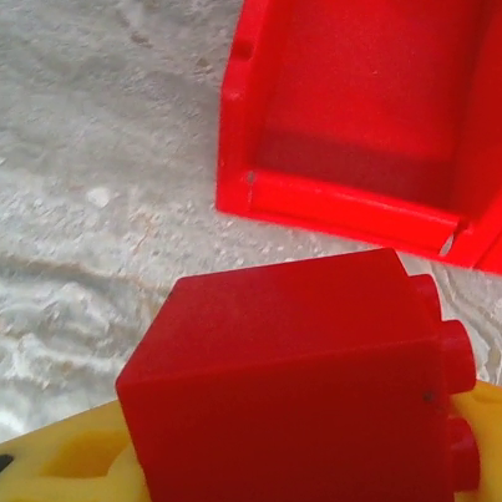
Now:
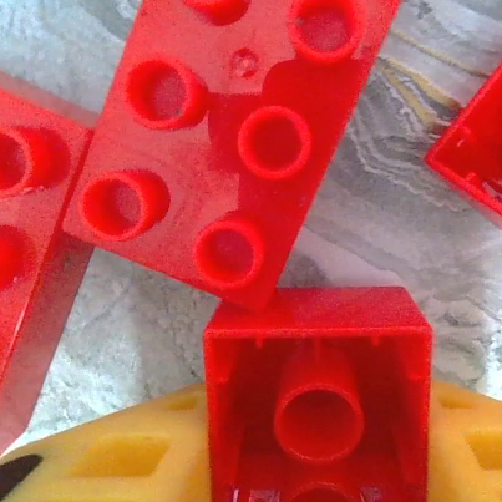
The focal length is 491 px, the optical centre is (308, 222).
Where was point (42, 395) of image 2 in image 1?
out of view
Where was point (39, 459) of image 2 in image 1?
on the gripper
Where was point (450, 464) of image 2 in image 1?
on the gripper
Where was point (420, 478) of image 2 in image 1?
on the gripper
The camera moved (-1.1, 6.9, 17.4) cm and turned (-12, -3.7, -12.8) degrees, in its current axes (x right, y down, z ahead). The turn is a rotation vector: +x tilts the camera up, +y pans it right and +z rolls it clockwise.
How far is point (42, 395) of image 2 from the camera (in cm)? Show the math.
Same point in image 1: out of view, so can't triangulate
Depth by eye ≈ 9.3 cm
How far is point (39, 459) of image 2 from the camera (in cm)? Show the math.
Same point in image 1: it moves with the camera, so can't triangulate
Depth by eye ≈ 6.3 cm
